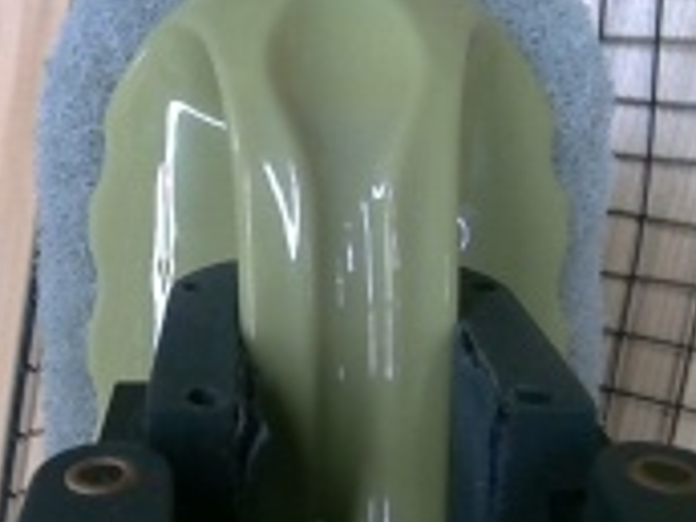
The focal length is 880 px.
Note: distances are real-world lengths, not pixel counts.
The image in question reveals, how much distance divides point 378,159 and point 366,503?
33mm

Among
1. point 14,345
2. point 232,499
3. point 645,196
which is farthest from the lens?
point 14,345

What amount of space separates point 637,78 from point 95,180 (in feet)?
0.46

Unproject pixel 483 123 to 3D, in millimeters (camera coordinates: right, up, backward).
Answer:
(15, 15, -100)

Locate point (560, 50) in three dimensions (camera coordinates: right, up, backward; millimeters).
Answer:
(25, 25, -109)

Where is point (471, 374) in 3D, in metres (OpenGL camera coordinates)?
(0.011, -0.011, -0.085)

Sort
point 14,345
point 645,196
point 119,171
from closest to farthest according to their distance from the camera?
point 119,171 < point 645,196 < point 14,345

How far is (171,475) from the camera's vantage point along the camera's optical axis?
7.0 centimetres

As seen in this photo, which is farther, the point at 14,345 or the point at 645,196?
the point at 14,345

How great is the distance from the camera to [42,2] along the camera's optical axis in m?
0.27

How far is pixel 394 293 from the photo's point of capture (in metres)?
0.09

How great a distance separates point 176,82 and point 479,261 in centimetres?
4.0

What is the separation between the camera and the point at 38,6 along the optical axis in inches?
10.49

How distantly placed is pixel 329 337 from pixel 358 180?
0.02 meters

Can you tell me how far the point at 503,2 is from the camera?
0.347ft

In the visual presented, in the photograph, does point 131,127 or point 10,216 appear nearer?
point 131,127

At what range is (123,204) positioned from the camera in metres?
0.10

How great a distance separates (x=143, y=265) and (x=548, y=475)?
48 mm

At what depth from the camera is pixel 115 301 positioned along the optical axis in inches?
3.97

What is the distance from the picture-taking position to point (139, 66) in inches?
3.71

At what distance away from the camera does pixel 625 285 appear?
0.20m
